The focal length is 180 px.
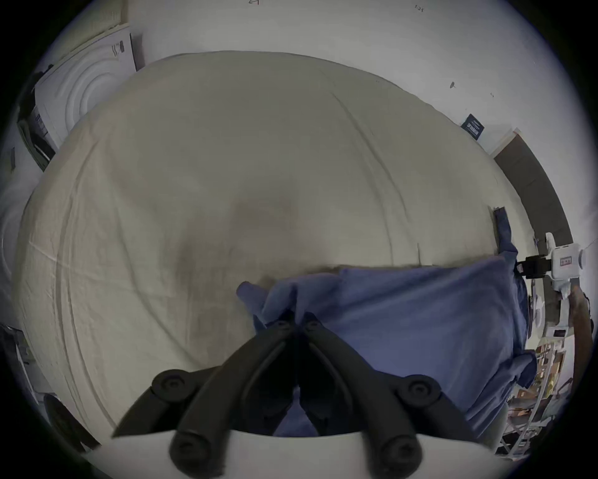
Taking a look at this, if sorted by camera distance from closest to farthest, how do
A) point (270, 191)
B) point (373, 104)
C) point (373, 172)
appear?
point (270, 191), point (373, 172), point (373, 104)

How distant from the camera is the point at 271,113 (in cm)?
18.7

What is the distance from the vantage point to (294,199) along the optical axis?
0.472 ft

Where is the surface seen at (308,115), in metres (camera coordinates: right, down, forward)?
(0.012, -0.166, 0.199)

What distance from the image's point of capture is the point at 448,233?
0.17 metres

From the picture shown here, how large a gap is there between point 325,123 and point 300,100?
72 mm

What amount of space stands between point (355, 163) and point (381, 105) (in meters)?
0.27

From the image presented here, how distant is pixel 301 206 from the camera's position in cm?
14.3

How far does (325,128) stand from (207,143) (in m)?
0.14

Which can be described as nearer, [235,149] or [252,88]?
[235,149]

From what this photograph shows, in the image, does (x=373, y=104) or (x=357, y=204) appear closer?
(x=357, y=204)

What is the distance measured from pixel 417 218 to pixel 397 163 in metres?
0.08

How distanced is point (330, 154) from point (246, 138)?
91 millimetres

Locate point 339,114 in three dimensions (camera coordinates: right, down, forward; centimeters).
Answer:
(6.0, -18.7, 21.7)

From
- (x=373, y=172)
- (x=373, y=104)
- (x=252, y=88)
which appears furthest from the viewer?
(x=373, y=104)

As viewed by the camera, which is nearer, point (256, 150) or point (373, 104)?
point (256, 150)

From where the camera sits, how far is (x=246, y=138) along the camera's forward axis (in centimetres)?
16.2

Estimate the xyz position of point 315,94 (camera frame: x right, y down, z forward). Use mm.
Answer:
(27, -248, 236)

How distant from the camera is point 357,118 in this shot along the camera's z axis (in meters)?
0.22

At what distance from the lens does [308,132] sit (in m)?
0.18

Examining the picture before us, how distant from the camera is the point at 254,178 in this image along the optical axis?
145mm

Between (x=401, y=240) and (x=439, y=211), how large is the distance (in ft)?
0.32

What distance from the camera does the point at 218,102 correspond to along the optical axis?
186 mm
